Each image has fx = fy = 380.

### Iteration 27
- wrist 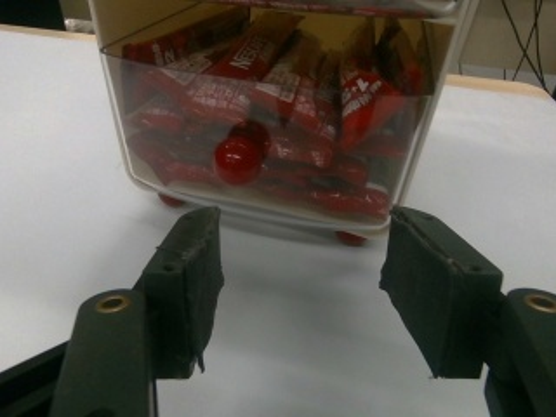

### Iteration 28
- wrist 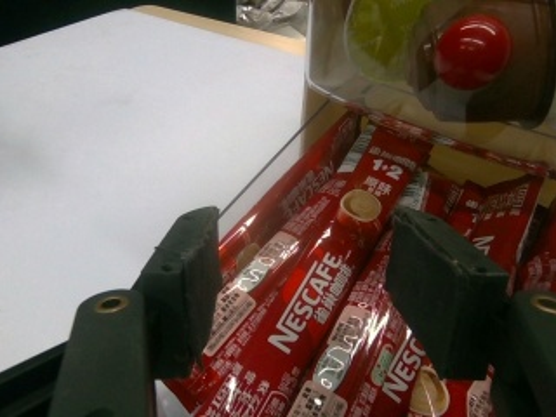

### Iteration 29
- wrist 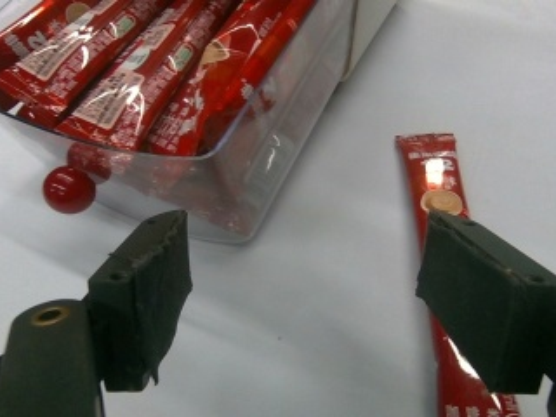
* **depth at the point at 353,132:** 7.7 inches
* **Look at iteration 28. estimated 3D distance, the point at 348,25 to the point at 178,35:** 15.2 inches
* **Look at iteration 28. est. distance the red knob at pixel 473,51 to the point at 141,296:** 3.6 inches
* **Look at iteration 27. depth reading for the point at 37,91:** 11.6 inches
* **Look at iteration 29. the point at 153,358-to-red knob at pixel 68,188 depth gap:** 2.3 inches
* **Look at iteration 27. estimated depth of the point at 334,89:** 5.4 inches
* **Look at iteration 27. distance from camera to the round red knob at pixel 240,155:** 5.1 inches
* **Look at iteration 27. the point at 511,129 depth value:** 11.3 inches
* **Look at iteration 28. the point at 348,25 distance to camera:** 5.1 inches
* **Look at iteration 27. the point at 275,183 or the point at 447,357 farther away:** the point at 275,183
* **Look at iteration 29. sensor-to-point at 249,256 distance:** 6.0 inches
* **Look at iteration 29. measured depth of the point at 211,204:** 4.9 inches
